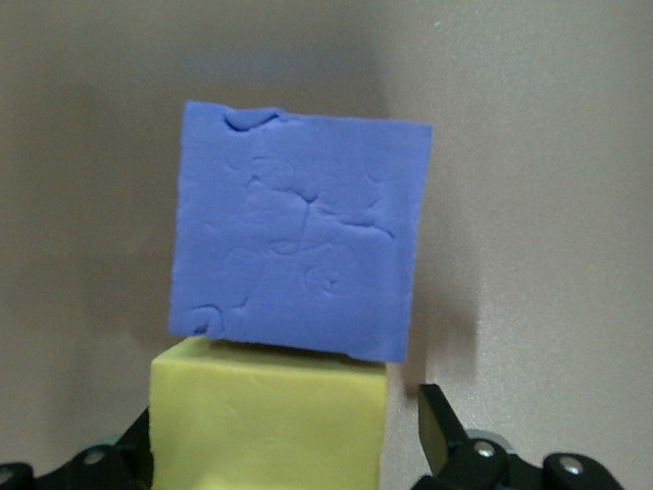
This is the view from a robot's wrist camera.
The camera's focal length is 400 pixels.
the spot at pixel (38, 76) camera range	16.2 centimetres.
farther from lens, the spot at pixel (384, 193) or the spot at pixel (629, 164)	The spot at pixel (629, 164).
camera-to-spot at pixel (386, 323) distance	9.5 centimetres.
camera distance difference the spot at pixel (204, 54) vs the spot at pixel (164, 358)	5.1 centimetres.
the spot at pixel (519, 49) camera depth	14.4 centimetres.
